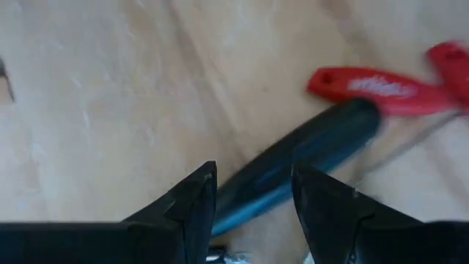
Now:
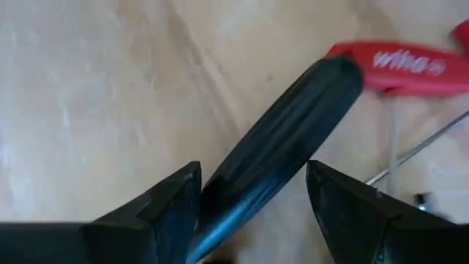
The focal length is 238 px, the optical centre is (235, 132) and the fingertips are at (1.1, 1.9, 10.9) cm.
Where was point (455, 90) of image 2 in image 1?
[419, 112]
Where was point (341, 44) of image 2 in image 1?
[323, 68]
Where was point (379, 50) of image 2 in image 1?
[356, 75]
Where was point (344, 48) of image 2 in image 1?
[325, 72]
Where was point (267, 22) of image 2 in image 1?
[265, 40]
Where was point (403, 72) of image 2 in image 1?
[374, 95]
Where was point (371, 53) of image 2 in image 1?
[350, 77]
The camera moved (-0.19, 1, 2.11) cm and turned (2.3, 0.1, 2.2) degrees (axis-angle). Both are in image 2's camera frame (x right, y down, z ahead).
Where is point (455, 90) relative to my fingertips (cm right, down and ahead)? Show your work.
Match in image 1: (419, 112)
Lens distortion: small
Without the rotation = (419, 112) rotated by (-2.3, -0.1, -2.2) degrees = (417, 115)
Shift in x = 417 - 455 = -38 px
Pixels from centre = 417 - 235 = 182 px
Depth = (focal length * move right - pixels from centre * move ahead) / shift = (238 * (-0.19) - 182 * 2.11) / (-38) = (-45.22 - 384.02) / (-38) = -429.24 / (-38) = 11.3 cm
Right of the camera ~ 10.6 cm
Down from the camera ~ -2.0 cm
Offset = (right, down, depth) - fingertips = (10.6, -2.0, 11.3) - (1.1, 1.9, 10.9) = (9.5, -3.9, 0.4) cm
Between the fingers? no
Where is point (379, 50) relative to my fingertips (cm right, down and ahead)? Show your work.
Match in image 1: (356, 75)
Lens distortion: small
Without the rotation = (356, 75) rotated by (-2.3, -0.1, -2.2) degrees = (352, 81)
Shift in y = 81 - 50 = 31 px
Pixels from centre = 81 - 132 = -51 px
Depth = (focal length * move down - pixels from centre * move ahead) / shift = (238 * 1 - (-51) * 2.11) / 31 = (238 - (-107.61)) / 31 = 345.61 / 31 = 11.1 cm
Right of the camera = (x - centre x) * depth / focal length = (379 - 235) * 11.1 / 238 = 6.7 cm
Down from the camera = (y - centre y) * depth / focal length = (50 - 132) * 11.1 / 238 = -3.8 cm
Offset = (right, down, depth) - fingertips = (6.7, -3.8, 11.1) - (1.1, 1.9, 10.9) = (5.6, -5.7, 0.2) cm
Between the fingers? no
